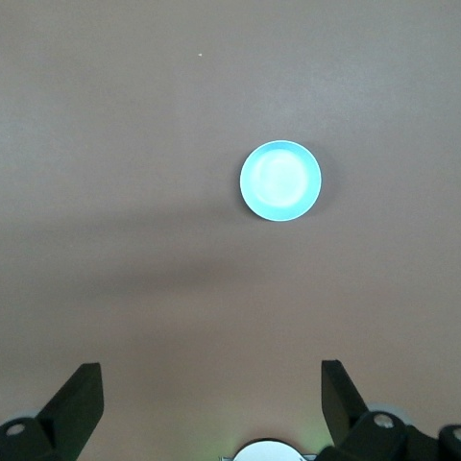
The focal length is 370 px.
The blue bowl is approximately 13 cm in width.
The camera is separated from the blue bowl by 59 cm.
